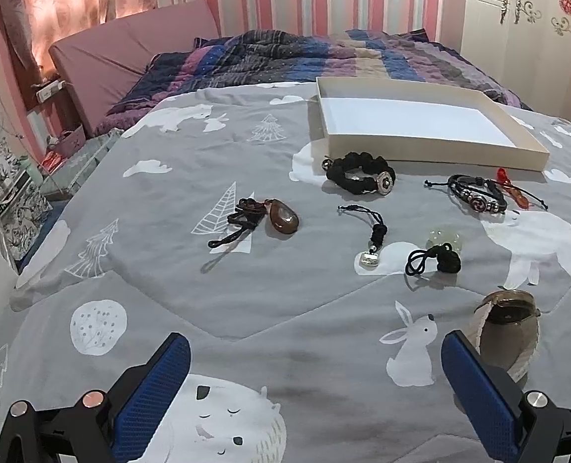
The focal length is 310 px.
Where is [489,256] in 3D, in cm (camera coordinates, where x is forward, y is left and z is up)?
(23.2, -18.2, -2.0)

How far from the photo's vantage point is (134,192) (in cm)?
33.7

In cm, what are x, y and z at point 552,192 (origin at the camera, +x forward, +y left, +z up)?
(29.6, -35.7, 6.0)

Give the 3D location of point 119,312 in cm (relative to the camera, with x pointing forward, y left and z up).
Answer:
(22.1, 13.8, -6.4)

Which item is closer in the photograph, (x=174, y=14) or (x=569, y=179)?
(x=569, y=179)

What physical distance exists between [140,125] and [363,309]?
493 millimetres

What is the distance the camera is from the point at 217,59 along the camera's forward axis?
1.574m

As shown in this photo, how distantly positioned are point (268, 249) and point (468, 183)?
0.789ft

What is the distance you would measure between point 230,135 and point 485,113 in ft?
1.498

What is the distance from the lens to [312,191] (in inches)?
12.27

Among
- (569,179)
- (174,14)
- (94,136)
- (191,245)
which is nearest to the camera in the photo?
(191,245)

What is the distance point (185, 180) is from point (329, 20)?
291.4cm

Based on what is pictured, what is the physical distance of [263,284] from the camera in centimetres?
23.3

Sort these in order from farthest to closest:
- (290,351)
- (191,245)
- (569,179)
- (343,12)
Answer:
(343,12) > (569,179) > (191,245) > (290,351)

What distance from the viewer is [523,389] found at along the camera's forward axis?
5.65 inches

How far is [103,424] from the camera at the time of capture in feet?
0.190

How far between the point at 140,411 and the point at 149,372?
0.043 ft

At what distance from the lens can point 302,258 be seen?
0.250 metres

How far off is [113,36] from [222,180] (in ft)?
5.785

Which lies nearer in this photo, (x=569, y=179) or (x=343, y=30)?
(x=569, y=179)

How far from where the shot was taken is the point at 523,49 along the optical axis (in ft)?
5.486

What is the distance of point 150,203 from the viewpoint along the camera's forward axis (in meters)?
0.318

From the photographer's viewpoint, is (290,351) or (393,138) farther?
(393,138)
